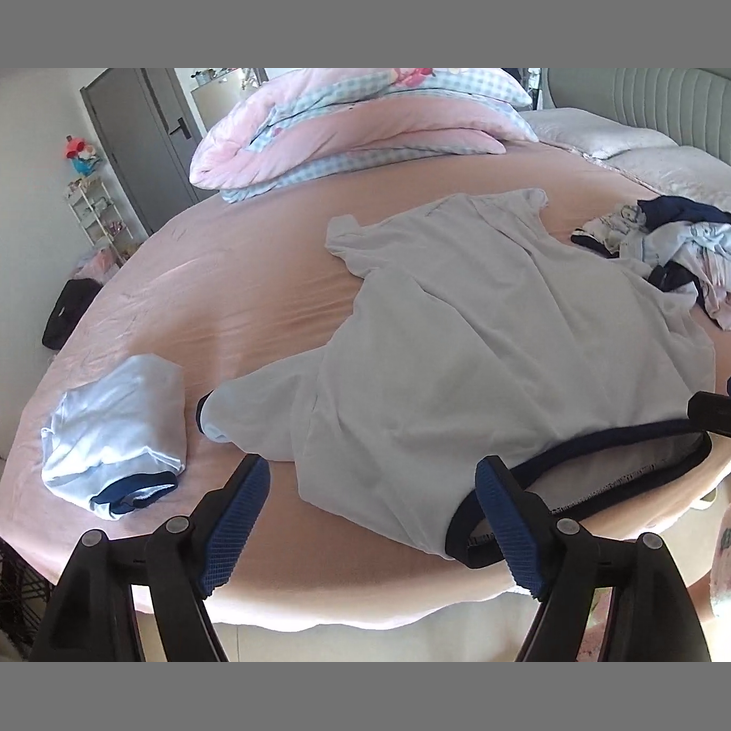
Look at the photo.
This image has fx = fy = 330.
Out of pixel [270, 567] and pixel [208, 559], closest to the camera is pixel [208, 559].
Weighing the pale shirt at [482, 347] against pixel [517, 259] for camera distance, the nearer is the pale shirt at [482, 347].
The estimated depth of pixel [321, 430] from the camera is twenty-one centimetres.
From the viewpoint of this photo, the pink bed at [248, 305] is forty centimetres away.
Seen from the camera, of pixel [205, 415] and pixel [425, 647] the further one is pixel [425, 647].
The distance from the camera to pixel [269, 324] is thirty-six centimetres.
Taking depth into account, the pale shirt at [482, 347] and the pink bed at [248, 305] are thirty-one centimetres apart.
